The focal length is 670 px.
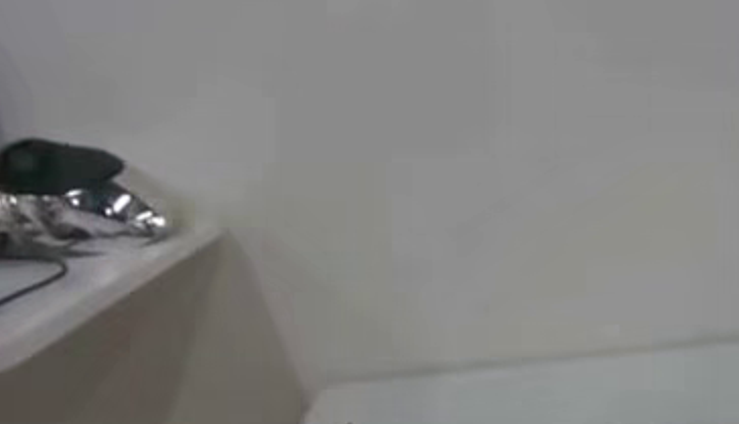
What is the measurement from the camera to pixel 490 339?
2.318 ft

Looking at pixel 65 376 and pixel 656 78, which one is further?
pixel 65 376

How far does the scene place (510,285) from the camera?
68.9 cm

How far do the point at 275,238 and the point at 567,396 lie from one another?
34.8cm

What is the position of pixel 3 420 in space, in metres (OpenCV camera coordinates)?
(-0.451, 0.262, 0.872)

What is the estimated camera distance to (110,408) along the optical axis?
0.833 m

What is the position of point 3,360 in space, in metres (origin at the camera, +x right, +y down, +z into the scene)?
(-0.229, 0.095, 0.447)

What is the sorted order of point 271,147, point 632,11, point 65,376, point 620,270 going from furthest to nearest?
point 65,376 → point 271,147 → point 620,270 → point 632,11

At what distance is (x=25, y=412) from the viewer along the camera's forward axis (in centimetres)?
86.1

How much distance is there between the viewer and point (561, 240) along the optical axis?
2.191 ft

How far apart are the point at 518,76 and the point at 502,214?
0.448ft

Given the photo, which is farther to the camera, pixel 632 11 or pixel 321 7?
pixel 321 7

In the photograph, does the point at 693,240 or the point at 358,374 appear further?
the point at 358,374

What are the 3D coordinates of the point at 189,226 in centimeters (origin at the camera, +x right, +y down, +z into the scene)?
(-18.3, 1.7, 72.8)

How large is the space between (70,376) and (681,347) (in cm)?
70.6

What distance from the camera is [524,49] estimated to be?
640mm

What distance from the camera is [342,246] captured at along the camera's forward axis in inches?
28.50

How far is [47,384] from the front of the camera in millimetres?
845

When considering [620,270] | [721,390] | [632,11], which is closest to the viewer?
[721,390]

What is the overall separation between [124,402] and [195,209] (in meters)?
0.265

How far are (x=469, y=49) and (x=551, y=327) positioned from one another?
0.971ft

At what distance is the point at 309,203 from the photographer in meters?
0.722

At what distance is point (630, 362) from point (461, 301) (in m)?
0.187
